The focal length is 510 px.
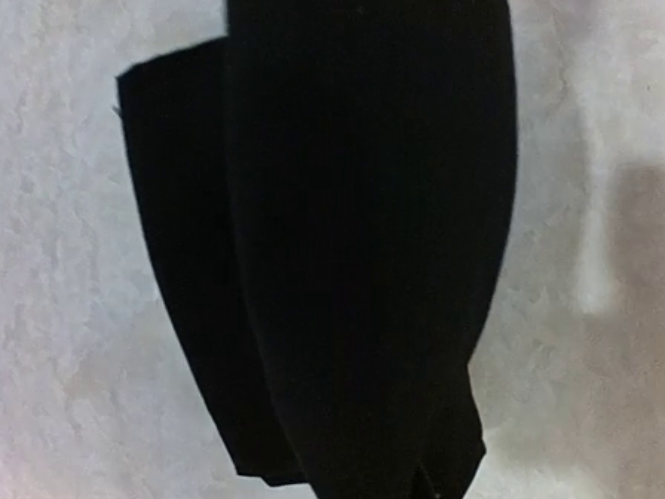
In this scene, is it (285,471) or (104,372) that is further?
(104,372)

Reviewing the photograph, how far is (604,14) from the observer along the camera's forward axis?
0.750 feet

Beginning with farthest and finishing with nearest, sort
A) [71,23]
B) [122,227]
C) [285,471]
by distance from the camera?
[71,23]
[122,227]
[285,471]

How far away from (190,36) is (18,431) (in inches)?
14.59

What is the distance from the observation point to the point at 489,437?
0.245 m

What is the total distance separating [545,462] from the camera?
0.766ft

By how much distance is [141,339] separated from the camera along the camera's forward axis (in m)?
0.327

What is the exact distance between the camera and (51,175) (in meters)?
0.372

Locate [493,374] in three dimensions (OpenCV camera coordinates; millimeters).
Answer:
(82, 66, 246)

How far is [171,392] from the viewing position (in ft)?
1.041

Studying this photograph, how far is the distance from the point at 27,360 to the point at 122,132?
0.699ft

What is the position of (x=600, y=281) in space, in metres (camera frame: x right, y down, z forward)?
(0.133, 0.018, 0.228)

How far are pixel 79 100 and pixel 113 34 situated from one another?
5.9 cm

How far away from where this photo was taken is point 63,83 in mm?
376

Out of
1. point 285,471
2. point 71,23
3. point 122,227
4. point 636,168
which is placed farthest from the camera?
point 71,23

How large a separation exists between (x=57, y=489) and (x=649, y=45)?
0.538 m

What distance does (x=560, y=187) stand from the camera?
237 millimetres

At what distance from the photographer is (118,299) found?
33.7 cm

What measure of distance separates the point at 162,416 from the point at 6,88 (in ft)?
1.145

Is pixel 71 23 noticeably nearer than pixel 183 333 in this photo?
No

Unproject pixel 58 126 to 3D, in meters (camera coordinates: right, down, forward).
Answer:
(-0.231, -0.097, 0.373)

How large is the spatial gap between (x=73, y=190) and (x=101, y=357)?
0.129 m

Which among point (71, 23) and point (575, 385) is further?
point (71, 23)
